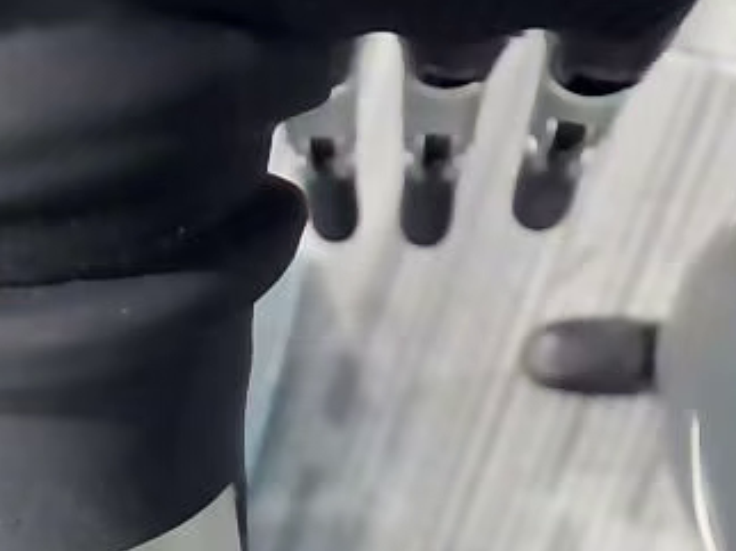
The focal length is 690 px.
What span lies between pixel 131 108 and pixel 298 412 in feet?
2.20

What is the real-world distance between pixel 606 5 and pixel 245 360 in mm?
67

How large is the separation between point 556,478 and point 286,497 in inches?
10.84

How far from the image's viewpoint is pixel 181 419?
62 millimetres

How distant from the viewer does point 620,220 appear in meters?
0.61

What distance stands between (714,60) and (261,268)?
2.125 feet

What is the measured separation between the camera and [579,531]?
23.11 inches

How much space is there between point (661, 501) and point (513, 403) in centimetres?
15.2

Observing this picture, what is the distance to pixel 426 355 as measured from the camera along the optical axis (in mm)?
662

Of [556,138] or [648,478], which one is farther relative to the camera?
[648,478]

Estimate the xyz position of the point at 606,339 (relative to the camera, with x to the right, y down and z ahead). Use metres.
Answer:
(0.203, 0.055, 0.572)

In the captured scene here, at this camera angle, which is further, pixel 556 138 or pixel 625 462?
pixel 625 462

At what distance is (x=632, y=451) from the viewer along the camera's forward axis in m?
0.58

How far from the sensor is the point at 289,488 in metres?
0.70

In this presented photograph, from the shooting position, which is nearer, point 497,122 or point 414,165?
point 414,165

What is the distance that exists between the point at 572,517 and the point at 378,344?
0.802 ft

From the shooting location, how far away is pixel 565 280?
2.035ft

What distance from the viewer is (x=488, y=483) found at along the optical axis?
62.3 centimetres

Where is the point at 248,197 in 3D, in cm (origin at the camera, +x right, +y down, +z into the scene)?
(-1.1, -0.7, 6.5)

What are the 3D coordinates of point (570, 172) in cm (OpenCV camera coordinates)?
(4.8, -2.5, 16.5)

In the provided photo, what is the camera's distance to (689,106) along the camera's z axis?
1.979ft
